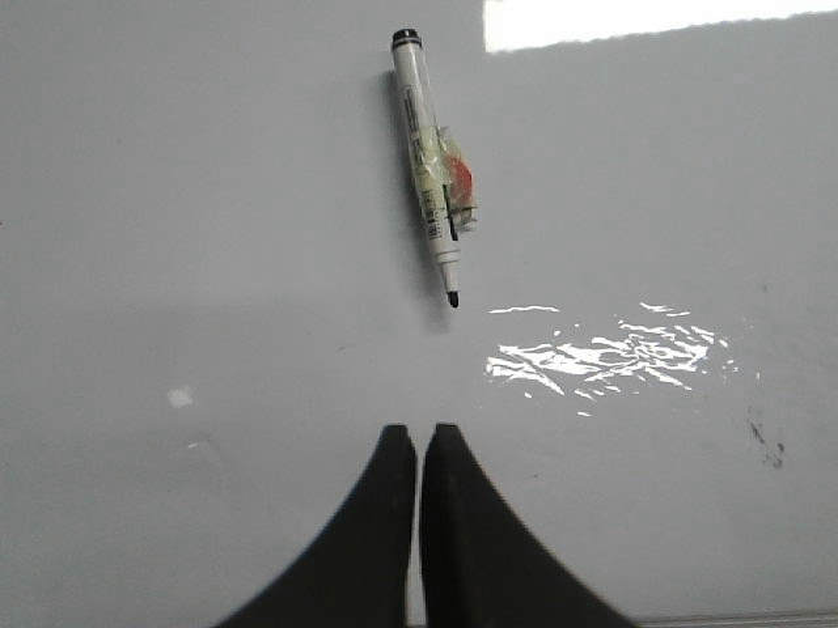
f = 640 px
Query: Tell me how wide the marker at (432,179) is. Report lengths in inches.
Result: ~0.6 inches
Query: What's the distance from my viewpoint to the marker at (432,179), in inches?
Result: ~12.0 inches
